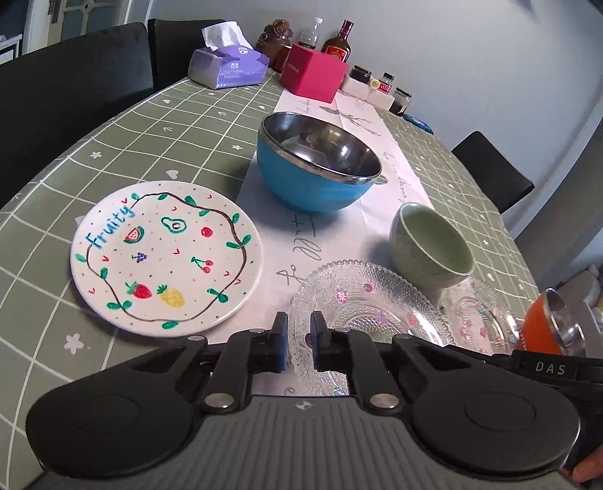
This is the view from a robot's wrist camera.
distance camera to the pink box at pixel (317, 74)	0.584 m
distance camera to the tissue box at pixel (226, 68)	0.452 m
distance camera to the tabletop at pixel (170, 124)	0.325 m
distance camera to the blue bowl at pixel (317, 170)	0.223 m
